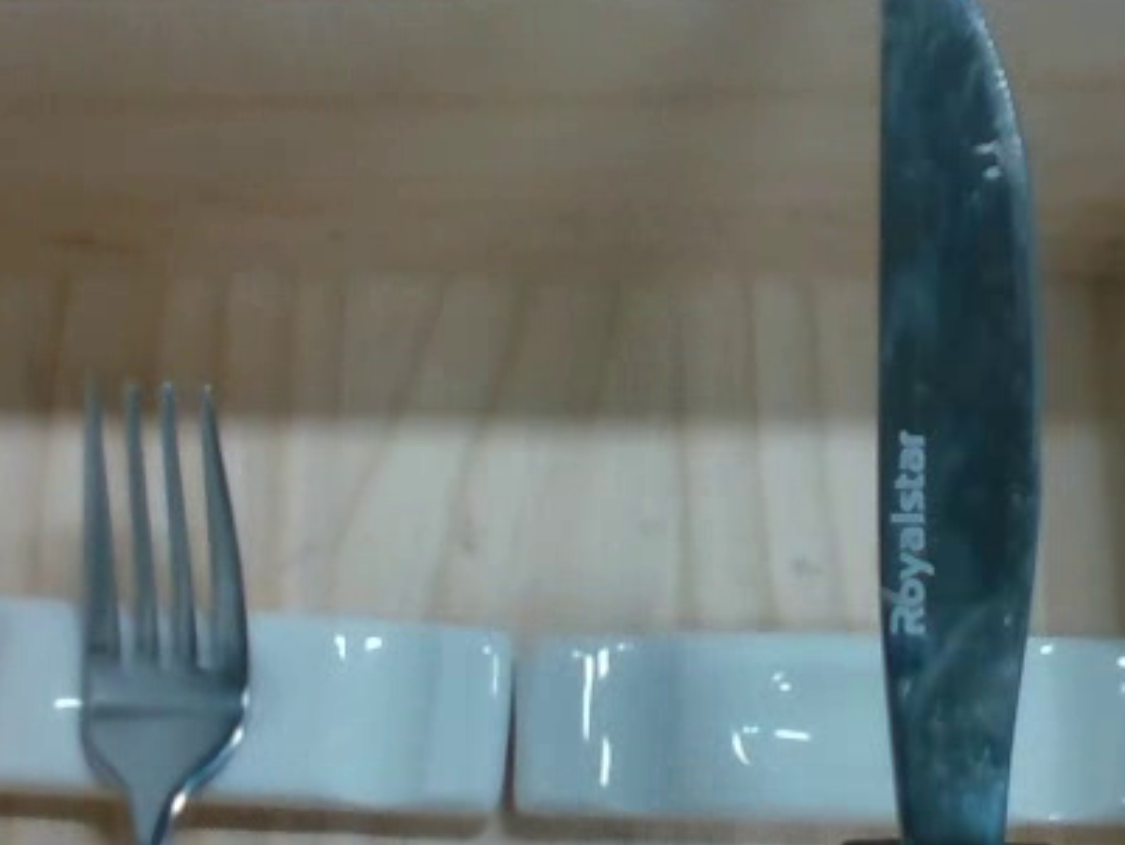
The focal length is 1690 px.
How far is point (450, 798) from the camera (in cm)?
29.2
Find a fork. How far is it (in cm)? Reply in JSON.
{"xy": [161, 689], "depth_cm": 29.0}
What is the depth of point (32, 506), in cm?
31.4
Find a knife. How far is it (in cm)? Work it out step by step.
Pixel: (946, 492)
Opposite edges: (879, 501), (1039, 501)
Span in pixels = 1039 − 879 = 160 px
Physical span ≈ 1.6 cm
Depth = focal length × physical span ÷ span in pixels = 1690 × 1.6 ÷ 160 = 16.9 cm
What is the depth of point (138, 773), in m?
0.287
